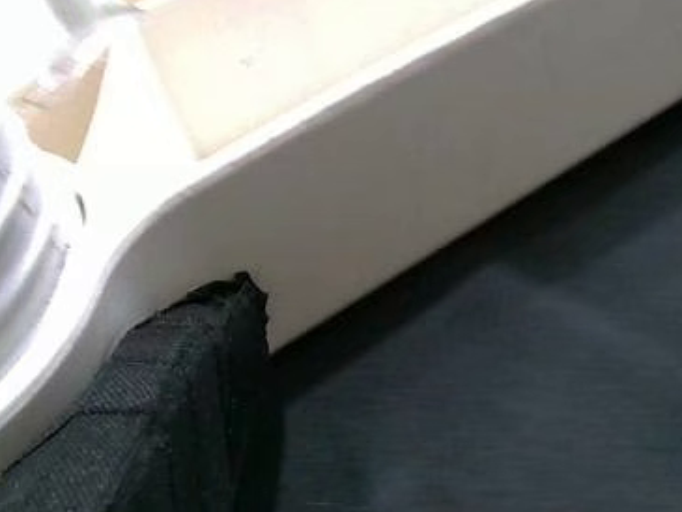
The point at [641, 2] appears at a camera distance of 103 millimeters.
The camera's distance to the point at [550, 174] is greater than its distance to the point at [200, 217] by 31 millimeters.
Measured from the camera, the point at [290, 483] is 106 millimeters away.
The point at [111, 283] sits 83 millimeters from the camera.
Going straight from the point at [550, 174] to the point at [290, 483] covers 61 millimeters.
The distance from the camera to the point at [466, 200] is 109 millimeters.
